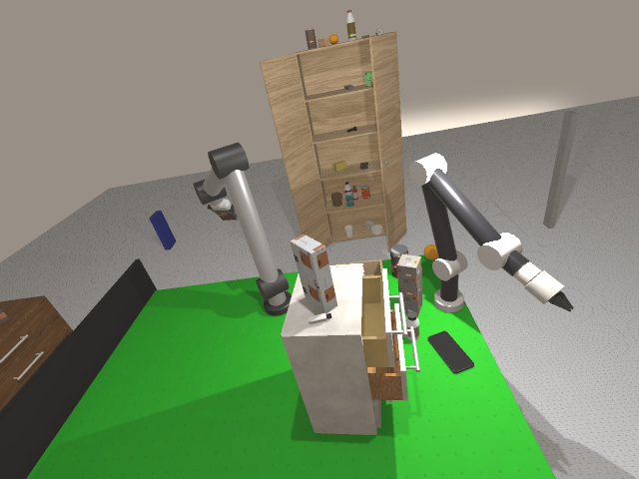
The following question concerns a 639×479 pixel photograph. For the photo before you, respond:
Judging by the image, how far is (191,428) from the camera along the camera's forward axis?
1002mm

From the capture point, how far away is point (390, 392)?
0.81 meters

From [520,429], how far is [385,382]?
385 mm

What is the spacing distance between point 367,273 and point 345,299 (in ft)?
2.29

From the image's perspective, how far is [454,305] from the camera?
1183mm

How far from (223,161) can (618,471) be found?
6.146 ft

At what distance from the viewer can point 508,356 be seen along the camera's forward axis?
1753 millimetres

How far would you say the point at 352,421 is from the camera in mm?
866

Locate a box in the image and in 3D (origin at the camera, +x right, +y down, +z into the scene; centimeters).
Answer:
(315, 272), at (-1.0, 7.1, 69.4)

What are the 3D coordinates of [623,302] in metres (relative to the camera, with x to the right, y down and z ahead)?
(1.773, 0.370, 1.909)

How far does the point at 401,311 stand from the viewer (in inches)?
31.66

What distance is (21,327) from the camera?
1.70 meters

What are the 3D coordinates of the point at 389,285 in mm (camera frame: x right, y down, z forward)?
(298, 196, 1385)

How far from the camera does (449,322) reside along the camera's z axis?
1.16 m

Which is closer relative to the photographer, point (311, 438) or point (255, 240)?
point (311, 438)

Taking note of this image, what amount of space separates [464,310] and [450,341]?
16.6cm

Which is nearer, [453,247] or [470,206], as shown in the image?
[470,206]

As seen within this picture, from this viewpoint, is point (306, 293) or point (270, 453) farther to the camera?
point (270, 453)

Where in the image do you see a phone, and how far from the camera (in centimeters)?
(450, 352), 105.1 centimeters
